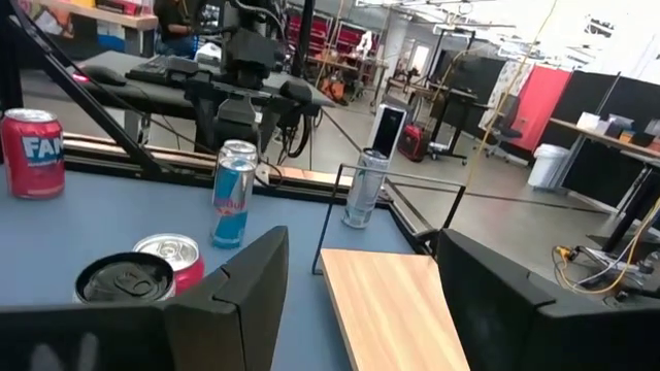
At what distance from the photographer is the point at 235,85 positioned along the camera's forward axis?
16.84 inches

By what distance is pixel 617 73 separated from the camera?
13.539ft

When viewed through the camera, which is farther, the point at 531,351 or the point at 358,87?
the point at 358,87

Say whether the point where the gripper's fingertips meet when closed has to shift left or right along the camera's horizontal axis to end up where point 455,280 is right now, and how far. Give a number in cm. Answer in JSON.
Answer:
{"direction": "right", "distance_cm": 2.2}

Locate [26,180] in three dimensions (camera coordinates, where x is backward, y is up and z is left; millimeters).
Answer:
(-482, 10, 448)

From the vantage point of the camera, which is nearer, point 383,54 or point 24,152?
point 24,152

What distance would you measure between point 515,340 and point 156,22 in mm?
2805

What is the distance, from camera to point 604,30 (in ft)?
13.906

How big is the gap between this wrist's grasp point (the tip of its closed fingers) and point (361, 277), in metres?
0.374

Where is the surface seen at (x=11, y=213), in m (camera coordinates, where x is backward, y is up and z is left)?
(-0.462, -0.036, 0.449)

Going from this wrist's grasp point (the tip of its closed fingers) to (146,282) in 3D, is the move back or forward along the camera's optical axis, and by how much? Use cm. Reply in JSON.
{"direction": "forward", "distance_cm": 11.1}

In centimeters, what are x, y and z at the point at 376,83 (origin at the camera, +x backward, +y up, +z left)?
(-481.2, 148.7, -60.7)

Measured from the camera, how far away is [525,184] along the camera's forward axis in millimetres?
4604

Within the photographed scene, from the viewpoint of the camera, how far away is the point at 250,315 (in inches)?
2.71

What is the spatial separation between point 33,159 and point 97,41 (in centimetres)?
354.0

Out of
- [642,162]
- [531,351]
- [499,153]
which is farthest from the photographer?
[499,153]

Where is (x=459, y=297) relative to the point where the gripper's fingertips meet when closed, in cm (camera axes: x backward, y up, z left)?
(2.0, -1.1, -2.3)

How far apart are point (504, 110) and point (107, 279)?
5.578 metres

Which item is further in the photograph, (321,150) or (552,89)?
(552,89)

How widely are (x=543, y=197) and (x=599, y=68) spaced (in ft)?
6.017

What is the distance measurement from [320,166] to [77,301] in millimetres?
2936

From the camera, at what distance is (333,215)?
706 mm

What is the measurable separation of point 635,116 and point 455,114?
2043 mm

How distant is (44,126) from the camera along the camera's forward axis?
0.472 m

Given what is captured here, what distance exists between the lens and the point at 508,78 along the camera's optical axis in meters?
4.602

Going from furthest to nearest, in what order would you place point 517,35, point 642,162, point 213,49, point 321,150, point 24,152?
point 517,35 → point 642,162 → point 321,150 → point 213,49 → point 24,152

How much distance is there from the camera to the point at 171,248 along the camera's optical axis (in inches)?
11.95
